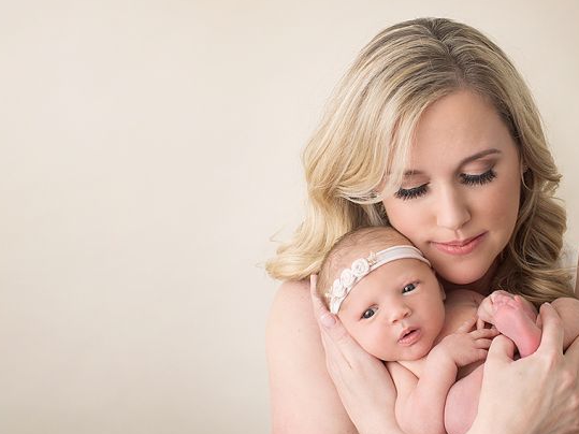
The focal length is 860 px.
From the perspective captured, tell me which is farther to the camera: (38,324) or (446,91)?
(38,324)

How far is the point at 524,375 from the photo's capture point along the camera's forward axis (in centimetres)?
208

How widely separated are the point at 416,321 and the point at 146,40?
1.80 metres

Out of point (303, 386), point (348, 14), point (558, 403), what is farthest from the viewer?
point (348, 14)

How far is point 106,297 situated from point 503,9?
199 cm

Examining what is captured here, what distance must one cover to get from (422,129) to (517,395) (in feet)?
2.44

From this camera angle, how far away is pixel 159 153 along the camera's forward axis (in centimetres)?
351

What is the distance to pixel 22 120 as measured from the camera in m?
3.53

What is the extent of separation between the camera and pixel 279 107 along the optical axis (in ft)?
11.3

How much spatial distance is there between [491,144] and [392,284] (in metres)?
0.49

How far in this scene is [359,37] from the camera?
3.41 meters

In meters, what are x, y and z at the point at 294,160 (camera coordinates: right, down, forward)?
(0.02, -0.23, 3.48)

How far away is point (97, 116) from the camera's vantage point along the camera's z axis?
3507 millimetres

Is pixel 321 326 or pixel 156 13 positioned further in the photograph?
pixel 156 13

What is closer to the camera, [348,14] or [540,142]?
[540,142]

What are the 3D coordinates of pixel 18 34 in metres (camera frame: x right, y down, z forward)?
(-1.08, -0.72, 3.46)

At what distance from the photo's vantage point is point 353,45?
3.41 meters

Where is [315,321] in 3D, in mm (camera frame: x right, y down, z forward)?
(76, 308, 2530)

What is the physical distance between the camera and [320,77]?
11.3ft

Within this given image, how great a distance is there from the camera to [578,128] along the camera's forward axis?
10.9 feet

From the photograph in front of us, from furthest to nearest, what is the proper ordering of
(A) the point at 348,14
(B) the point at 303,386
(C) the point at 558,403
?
(A) the point at 348,14
(B) the point at 303,386
(C) the point at 558,403

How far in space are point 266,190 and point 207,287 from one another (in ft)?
1.58

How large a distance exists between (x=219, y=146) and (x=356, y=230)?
3.81 feet
